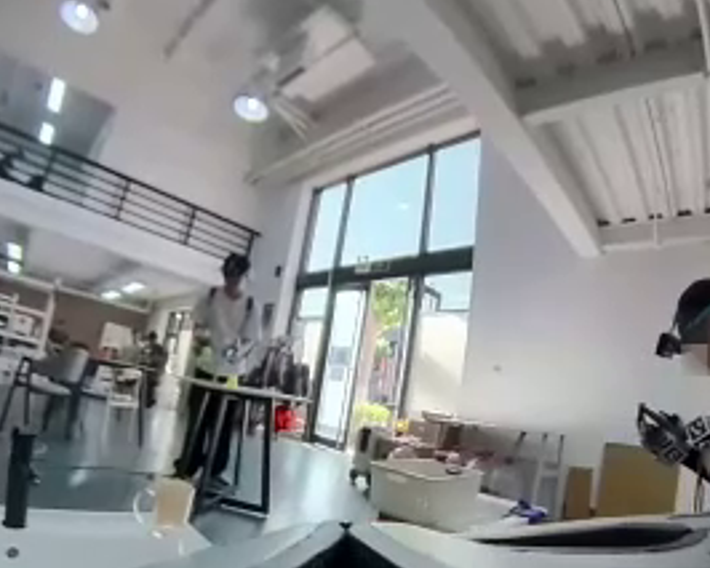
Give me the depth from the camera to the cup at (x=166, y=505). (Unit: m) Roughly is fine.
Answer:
Close to 0.66 metres.
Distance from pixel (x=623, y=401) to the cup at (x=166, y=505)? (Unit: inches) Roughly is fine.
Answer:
Roughly 139 inches.
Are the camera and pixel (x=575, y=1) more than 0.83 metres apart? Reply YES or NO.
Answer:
YES.
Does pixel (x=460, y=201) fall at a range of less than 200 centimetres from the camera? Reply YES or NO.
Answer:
NO.
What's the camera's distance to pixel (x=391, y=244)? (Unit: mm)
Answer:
It's about 5708 millimetres away.
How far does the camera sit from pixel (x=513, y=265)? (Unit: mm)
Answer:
4035 millimetres.
